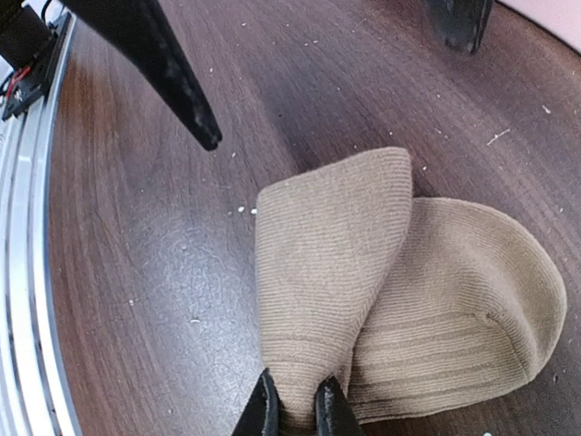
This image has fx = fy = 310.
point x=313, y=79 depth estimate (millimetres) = 152
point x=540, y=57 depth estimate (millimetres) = 134
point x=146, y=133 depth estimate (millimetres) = 160
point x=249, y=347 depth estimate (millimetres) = 109
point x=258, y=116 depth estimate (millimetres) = 148
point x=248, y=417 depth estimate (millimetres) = 65
